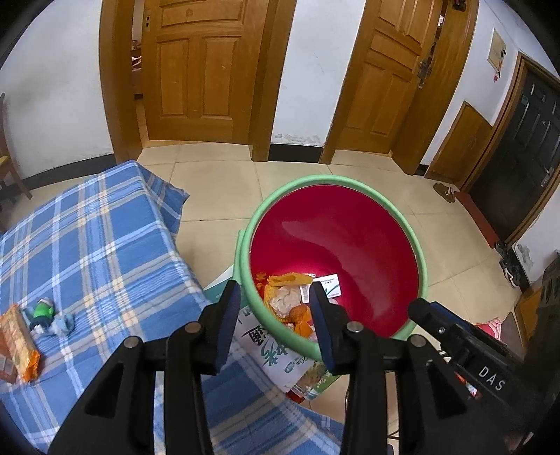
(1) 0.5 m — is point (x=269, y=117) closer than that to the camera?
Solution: No
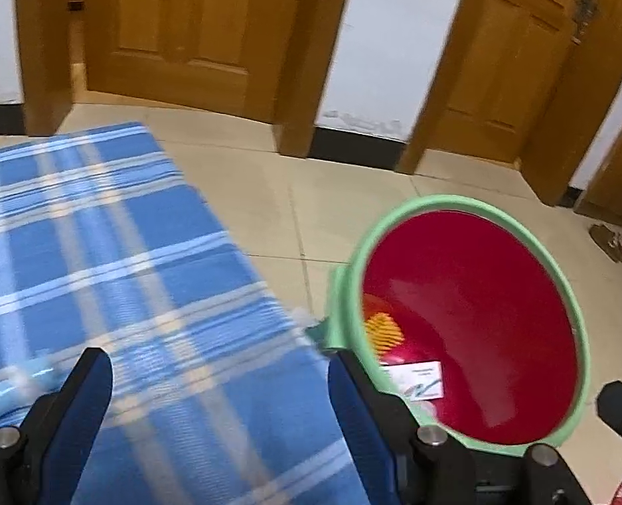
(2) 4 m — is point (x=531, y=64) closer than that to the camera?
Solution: Yes
